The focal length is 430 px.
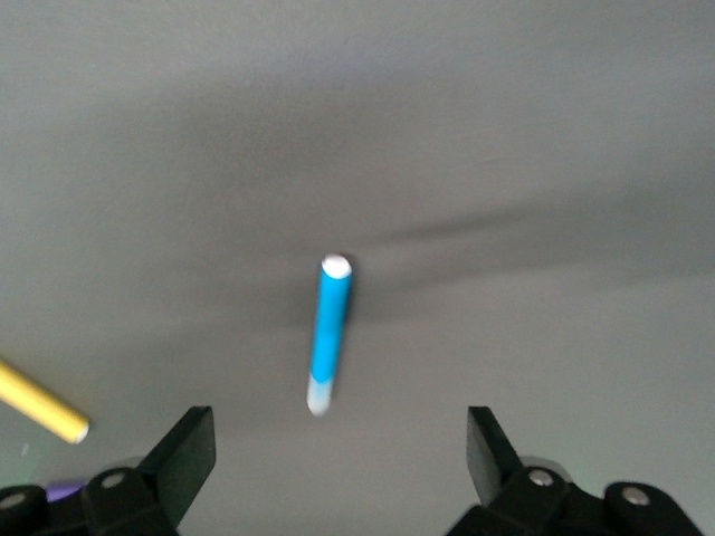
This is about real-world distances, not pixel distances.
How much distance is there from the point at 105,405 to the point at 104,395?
0.014 meters

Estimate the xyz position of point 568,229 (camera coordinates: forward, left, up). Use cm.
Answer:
(22.3, -10.7, 2.1)

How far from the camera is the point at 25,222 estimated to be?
9.84 inches

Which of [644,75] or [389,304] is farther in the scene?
[389,304]

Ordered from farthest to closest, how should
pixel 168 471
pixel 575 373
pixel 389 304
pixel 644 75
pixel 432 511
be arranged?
pixel 432 511
pixel 575 373
pixel 389 304
pixel 644 75
pixel 168 471

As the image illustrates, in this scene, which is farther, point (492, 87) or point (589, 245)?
point (589, 245)

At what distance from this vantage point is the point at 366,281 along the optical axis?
25.4cm

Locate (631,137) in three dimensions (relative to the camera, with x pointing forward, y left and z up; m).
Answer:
(0.193, -0.122, 0.059)

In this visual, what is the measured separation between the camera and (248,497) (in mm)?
428

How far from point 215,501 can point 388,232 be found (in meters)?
0.368

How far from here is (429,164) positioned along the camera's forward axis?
8.23 inches

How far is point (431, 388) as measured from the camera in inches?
12.01

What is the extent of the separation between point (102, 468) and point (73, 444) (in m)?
0.041

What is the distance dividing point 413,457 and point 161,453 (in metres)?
0.282

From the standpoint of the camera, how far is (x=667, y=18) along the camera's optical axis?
6.53 inches

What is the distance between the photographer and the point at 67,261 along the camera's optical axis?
264 millimetres

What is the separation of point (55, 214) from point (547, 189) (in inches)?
10.57

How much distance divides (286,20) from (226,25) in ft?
0.085

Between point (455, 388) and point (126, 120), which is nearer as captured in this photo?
point (126, 120)

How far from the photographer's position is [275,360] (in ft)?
0.989

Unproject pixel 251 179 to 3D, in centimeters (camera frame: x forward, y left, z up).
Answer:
(22.1, 5.6, 4.6)

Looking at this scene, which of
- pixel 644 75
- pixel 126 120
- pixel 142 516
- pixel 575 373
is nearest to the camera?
pixel 142 516

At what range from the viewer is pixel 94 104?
20.5cm
